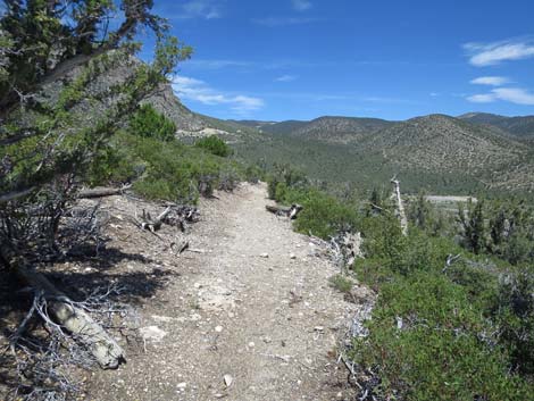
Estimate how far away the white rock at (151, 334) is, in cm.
487.1
